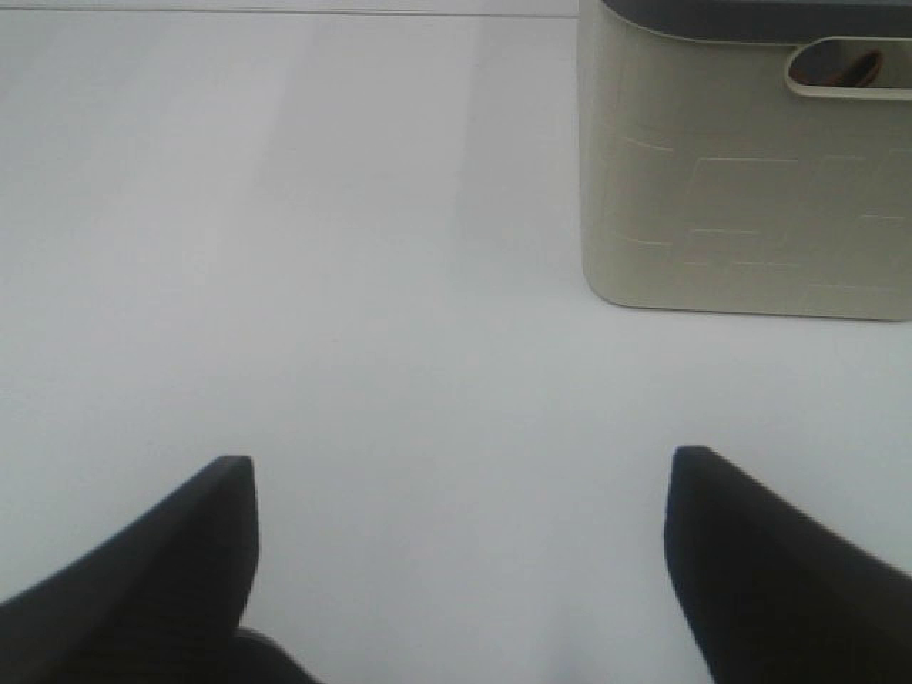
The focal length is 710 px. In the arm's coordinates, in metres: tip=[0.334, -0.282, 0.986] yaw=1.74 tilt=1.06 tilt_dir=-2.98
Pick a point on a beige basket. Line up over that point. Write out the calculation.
Beige basket: pixel (740, 187)
Where the gripper would land: below the picture
Error right in the picture ~ 0.151 m
Error up in the picture ~ 0.230 m
Picture right, in the arm's axes = (cos(yaw), sin(yaw)) = (cos(1.74), sin(1.74)) = (-0.168, 0.986)
Picture up, in the arm's axes = (-sin(yaw), cos(yaw)) = (-0.986, -0.168)
Move = error right * picture right + error up * picture up = 0.151 * (-0.168, 0.986) + 0.230 * (-0.986, -0.168) = (-0.252, 0.110) m
Goal = tip + move = (0.334, -0.282) + (-0.252, 0.110) = (0.082, -0.172) m
Distance to move = sqrt((-0.252)**2 + 0.110**2) = 0.275 m
Lined up before the move (within 0.02 m)? 0.275 >= 0.02, so no
